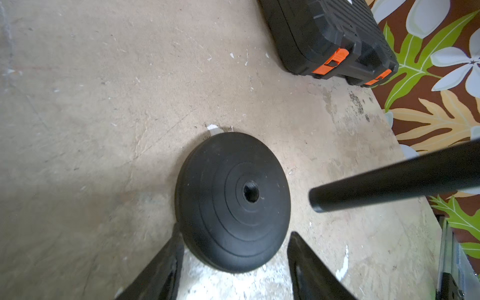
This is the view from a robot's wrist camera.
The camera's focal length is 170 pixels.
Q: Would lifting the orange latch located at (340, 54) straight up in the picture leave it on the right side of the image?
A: yes
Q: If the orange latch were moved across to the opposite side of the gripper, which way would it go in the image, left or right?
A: left
